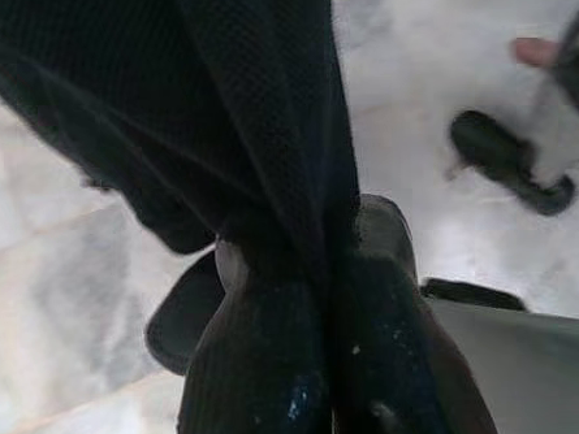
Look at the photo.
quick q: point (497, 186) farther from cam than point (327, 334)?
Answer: Yes
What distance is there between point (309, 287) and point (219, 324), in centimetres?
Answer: Best guess: 1.2 centimeters.
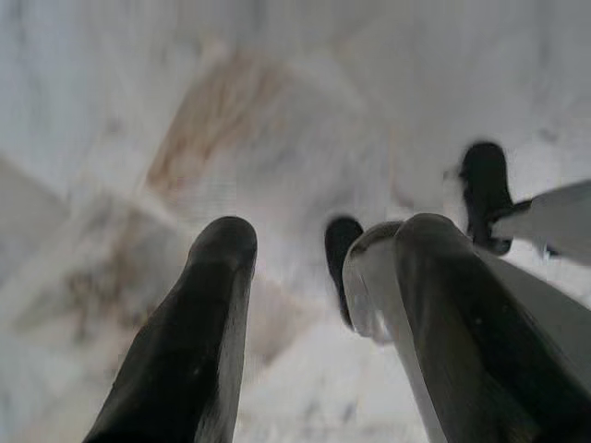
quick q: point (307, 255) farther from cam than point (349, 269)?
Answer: Yes
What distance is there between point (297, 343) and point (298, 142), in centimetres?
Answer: Best guess: 33.8 centimeters.
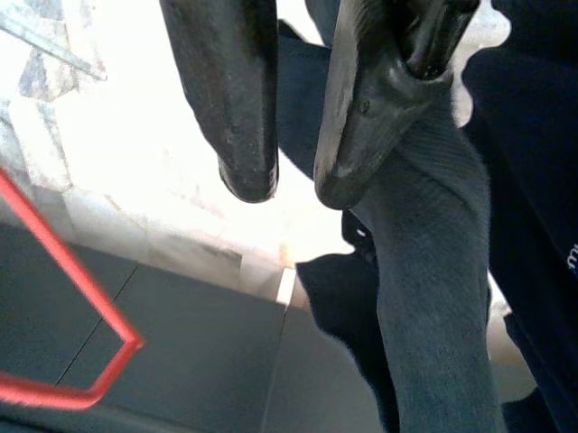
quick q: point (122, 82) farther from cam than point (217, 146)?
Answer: Yes
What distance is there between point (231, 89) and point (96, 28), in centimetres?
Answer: Best guess: 88.2 centimeters.
